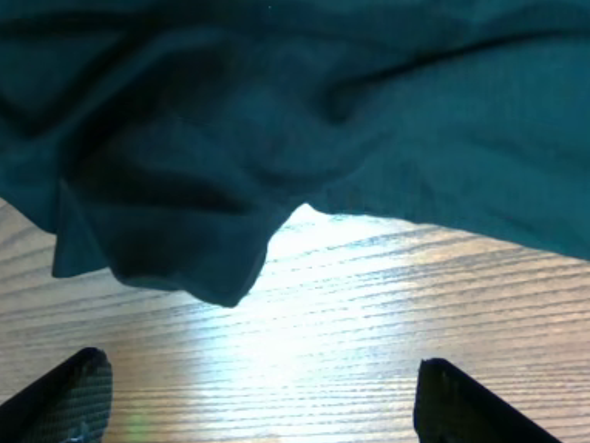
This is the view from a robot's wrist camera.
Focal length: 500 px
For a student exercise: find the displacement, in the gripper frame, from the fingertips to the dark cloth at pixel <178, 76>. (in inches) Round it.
1 to the left, 1 up, 5 forward
